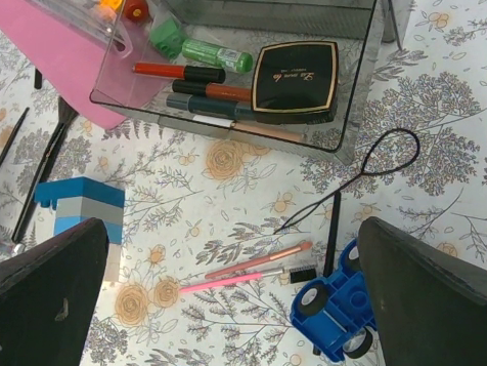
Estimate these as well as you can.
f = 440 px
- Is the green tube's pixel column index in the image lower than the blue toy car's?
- Yes.
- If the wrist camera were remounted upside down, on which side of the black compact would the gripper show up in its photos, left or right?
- Right.
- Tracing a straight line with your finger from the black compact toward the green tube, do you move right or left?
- Left.
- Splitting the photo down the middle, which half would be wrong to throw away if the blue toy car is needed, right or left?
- Right.
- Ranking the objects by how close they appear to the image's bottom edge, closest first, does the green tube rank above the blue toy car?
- No.
